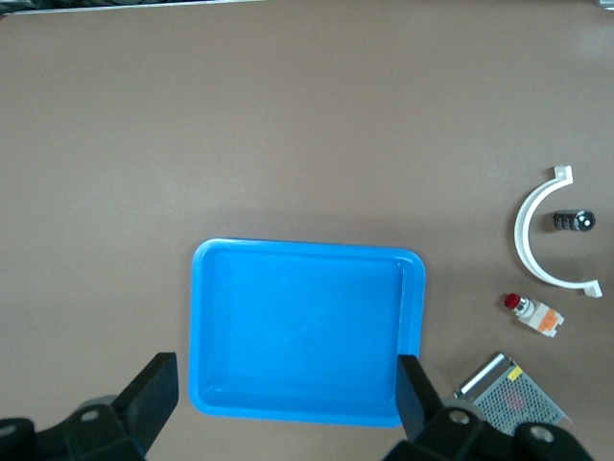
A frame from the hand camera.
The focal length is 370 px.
Compared to the capacitor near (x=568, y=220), is the blue tray near (x=301, y=327) down or up on screen? Answer in JSON. -> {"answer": "down"}
Does the blue tray near (x=301, y=327) come in narrower than 20 cm? Answer in JSON. -> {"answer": false}
Relative position in the image: is the blue tray near (x=301, y=327) right or left of the capacitor? Answer in JSON. -> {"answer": "left"}
